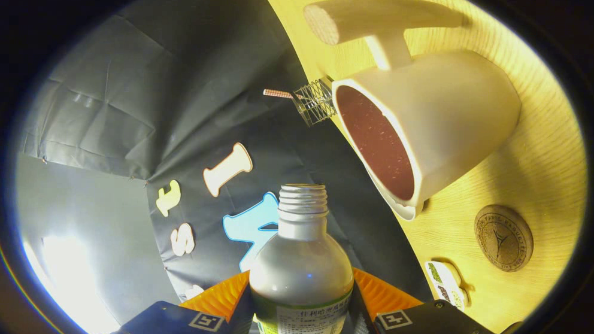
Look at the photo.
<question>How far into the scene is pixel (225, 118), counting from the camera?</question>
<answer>roughly 91.3 centimetres</answer>
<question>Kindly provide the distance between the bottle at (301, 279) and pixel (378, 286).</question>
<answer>roughly 5.3 centimetres</answer>
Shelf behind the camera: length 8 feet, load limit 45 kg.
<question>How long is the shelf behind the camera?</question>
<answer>8 feet</answer>
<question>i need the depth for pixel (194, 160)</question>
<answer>roughly 98.8 centimetres</answer>
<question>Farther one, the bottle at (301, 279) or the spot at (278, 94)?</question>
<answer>the spot at (278, 94)</answer>
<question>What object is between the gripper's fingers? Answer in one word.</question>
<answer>Bottle</answer>
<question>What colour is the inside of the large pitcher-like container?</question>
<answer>The inside is reddish-brown.</answer>
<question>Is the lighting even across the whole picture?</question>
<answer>No, there is a bright glare at the lower left, and the corners are dark.</answer>
